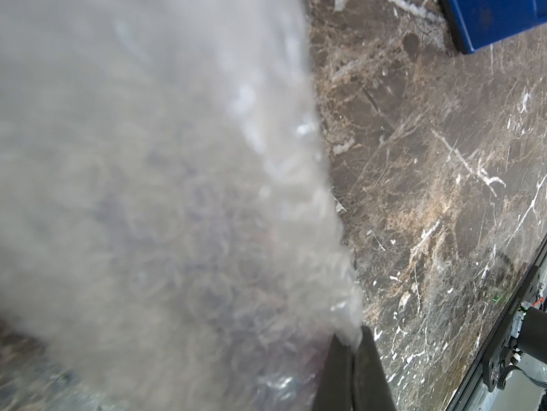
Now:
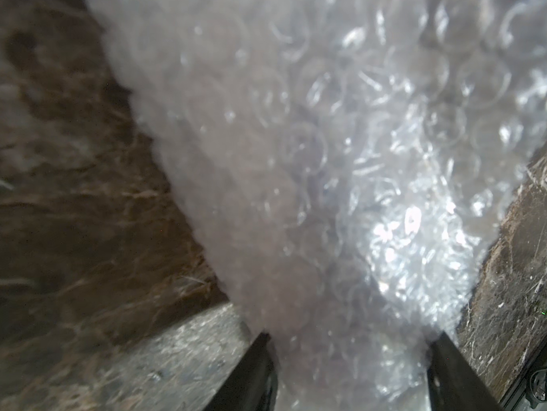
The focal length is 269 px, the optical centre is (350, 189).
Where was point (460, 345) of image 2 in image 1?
[410, 332]
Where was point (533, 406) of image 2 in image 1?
[490, 389]
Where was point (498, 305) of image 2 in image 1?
[447, 290]
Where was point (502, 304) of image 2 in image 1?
[451, 290]
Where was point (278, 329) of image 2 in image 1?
moved
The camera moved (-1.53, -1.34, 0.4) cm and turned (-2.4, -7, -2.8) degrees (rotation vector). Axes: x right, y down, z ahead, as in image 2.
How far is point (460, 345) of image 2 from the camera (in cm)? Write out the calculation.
Same point in image 1: (410, 332)
Lens distortion: small, but non-square pixels can throw off triangulation
Estimated depth ≈ 22.2 cm
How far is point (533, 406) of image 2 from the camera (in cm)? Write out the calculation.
Same point in image 1: (490, 389)
Lens distortion: small, but non-square pixels can throw off triangulation
Estimated depth ≈ 35.9 cm
